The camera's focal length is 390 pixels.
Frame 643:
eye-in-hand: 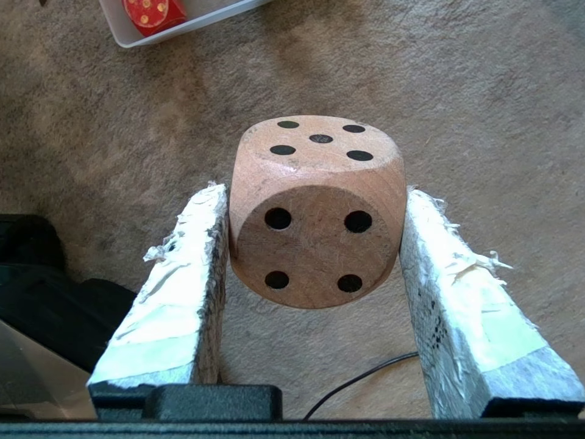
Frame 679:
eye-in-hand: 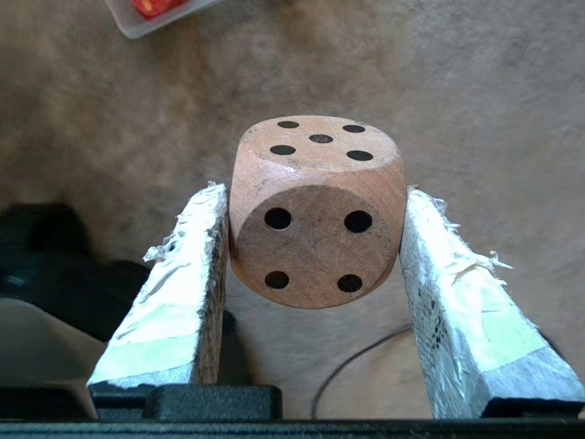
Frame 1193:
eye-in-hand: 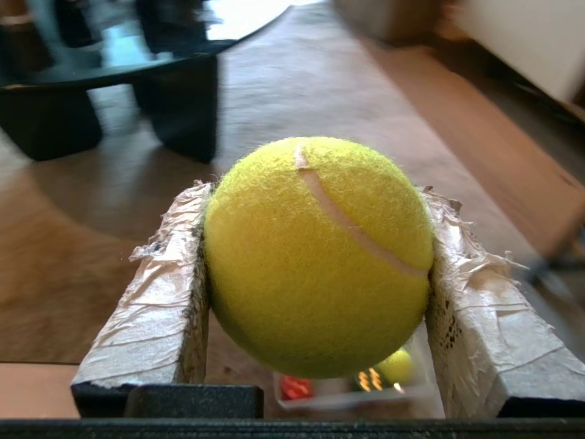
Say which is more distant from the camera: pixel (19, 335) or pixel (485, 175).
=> pixel (485, 175)
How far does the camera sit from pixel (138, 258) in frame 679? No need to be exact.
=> 57 cm
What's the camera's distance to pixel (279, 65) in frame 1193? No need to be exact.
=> 153 cm
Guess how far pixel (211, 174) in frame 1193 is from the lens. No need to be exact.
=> 111 cm
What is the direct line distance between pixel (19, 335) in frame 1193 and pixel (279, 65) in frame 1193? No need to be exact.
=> 124 cm
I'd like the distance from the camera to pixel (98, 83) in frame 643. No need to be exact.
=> 46 cm
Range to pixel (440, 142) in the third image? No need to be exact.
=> 125 cm
